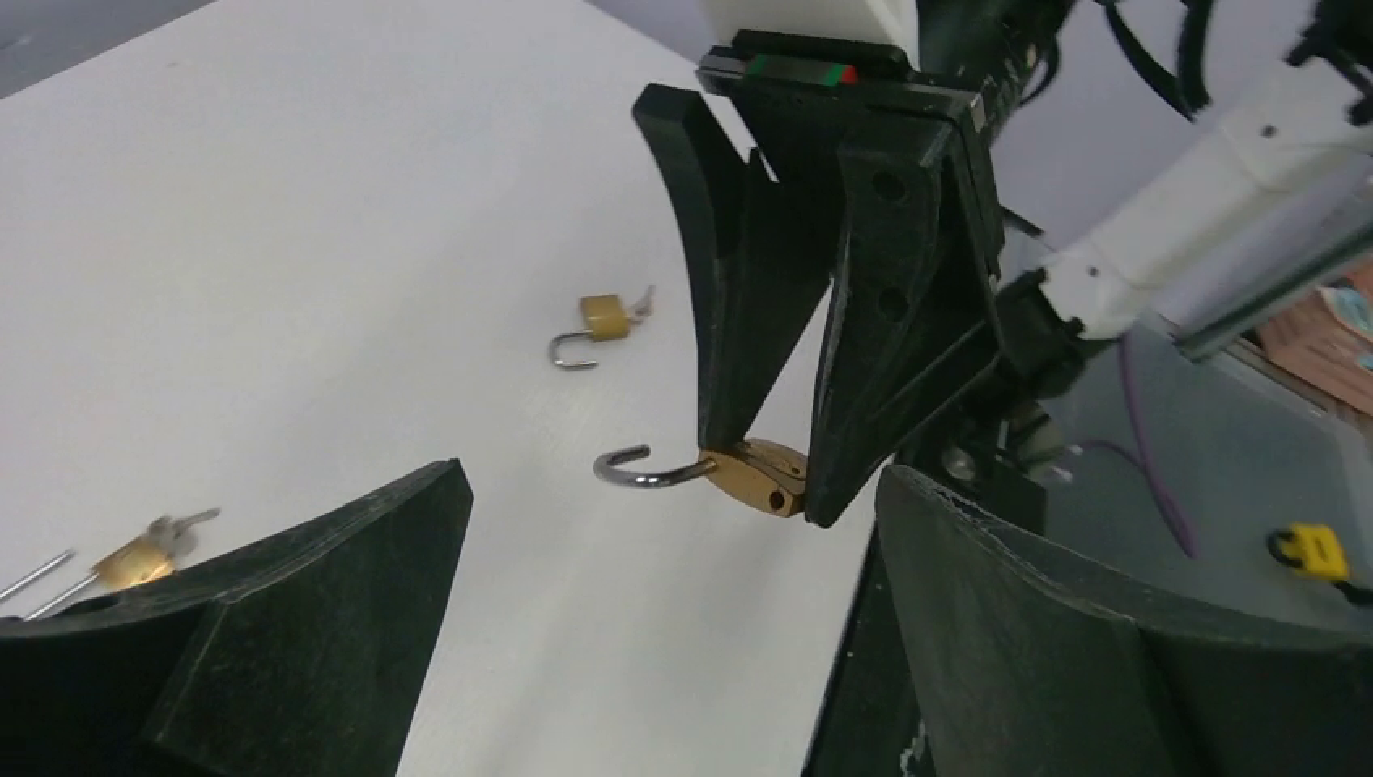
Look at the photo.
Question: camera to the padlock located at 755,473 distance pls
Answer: 0.220 meters

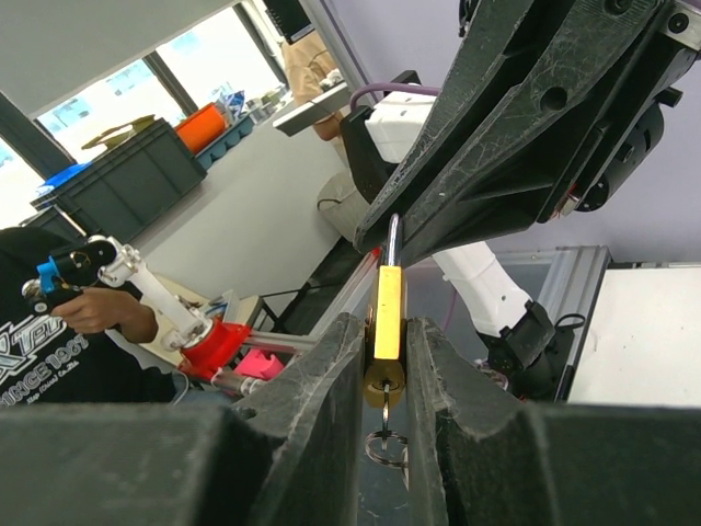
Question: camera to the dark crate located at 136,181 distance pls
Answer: 2.012 meters

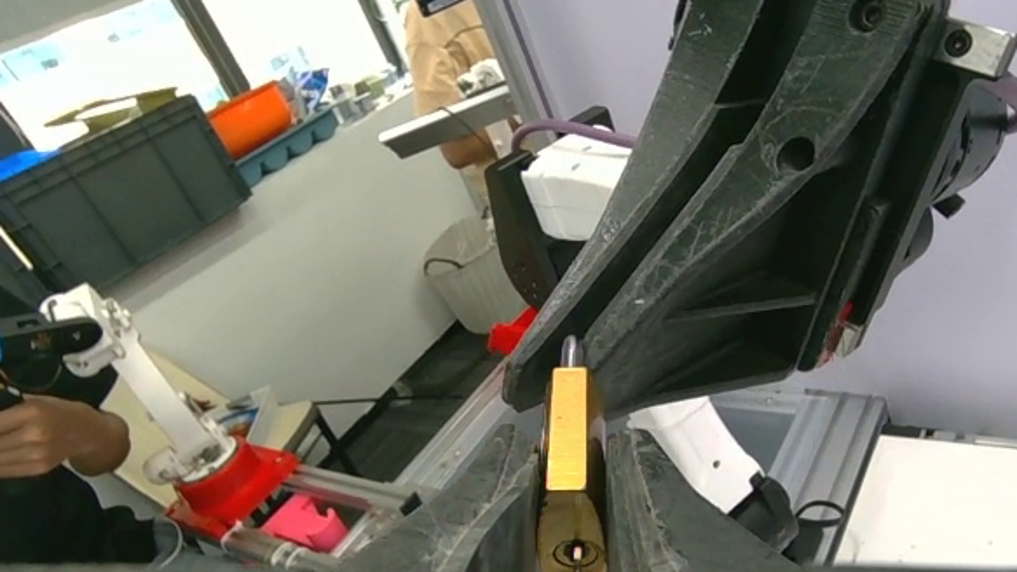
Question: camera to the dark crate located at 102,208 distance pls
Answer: 1.880 meters

